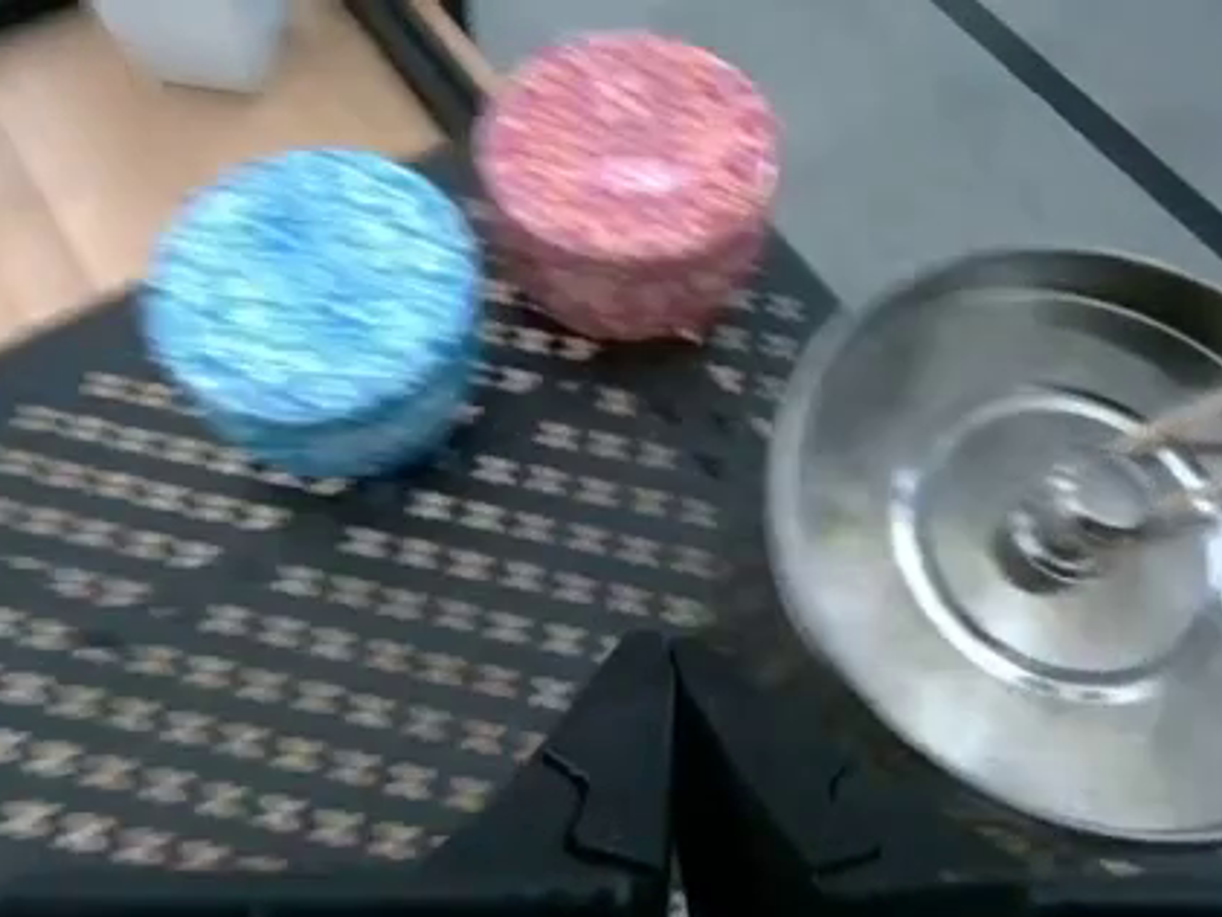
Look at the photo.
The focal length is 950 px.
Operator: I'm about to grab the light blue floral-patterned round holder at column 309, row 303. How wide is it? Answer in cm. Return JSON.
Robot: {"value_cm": 6.2}
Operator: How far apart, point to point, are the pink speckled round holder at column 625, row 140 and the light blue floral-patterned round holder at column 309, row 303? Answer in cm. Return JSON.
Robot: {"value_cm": 7.2}
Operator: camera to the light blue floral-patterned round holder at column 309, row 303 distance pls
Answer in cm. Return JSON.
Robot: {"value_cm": 17.5}
